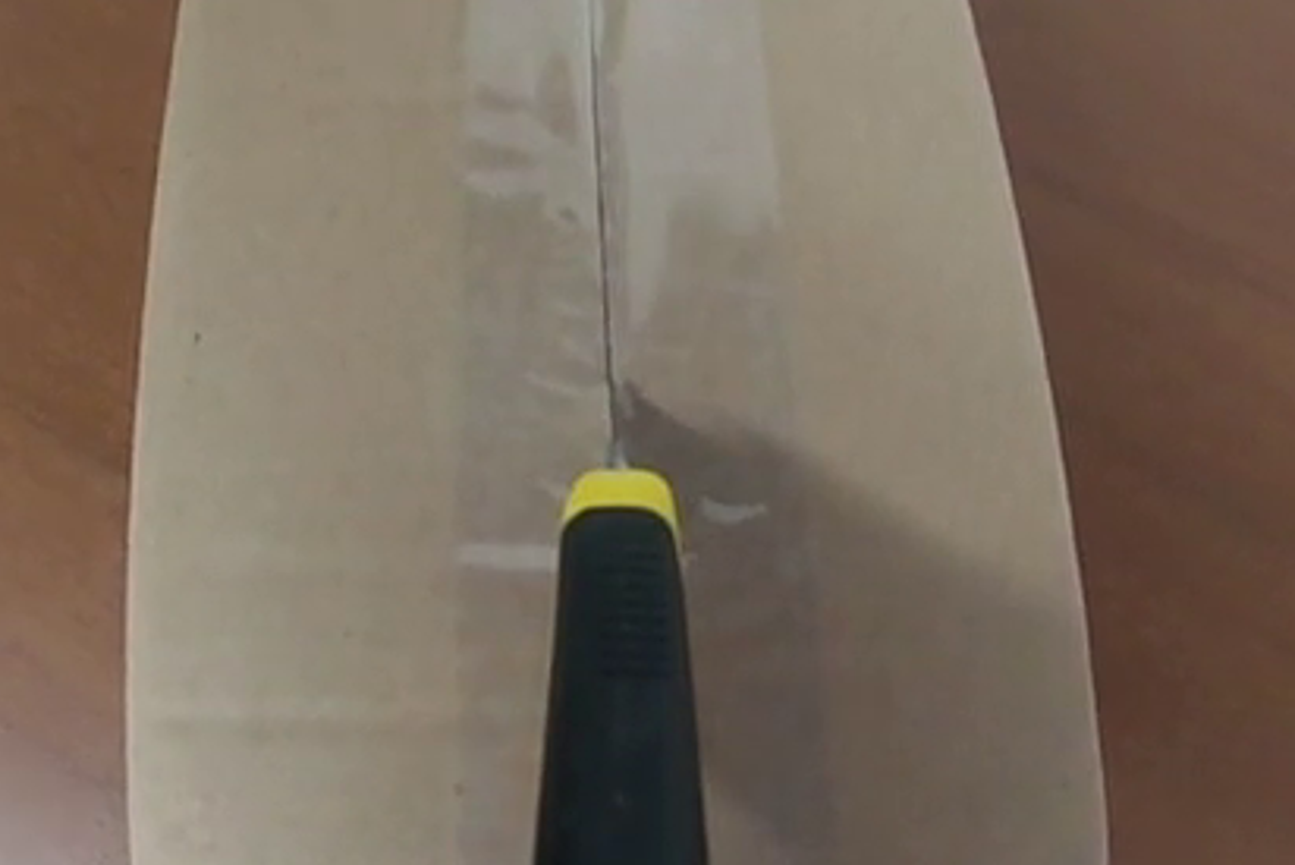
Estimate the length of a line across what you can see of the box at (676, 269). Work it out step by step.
Physical span ≈ 12.5 cm
Edge pixels: (149, 288), (1023, 257)
Apparent span = √((1023 - 149)² + (288 - 257)²) = 875 px
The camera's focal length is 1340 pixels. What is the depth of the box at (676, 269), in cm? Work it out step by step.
Distance from the camera = focal length × physical span / apparent span = 1340 × 12.5 / 875 = 19.1 cm
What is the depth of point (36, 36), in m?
0.38
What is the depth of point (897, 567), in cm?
17.0
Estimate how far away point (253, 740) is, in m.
0.15
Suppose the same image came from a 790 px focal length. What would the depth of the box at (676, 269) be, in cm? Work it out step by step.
Distance from the camera = focal length × physical span / apparent span = 790 × 12.5 / 875 = 11.3 cm
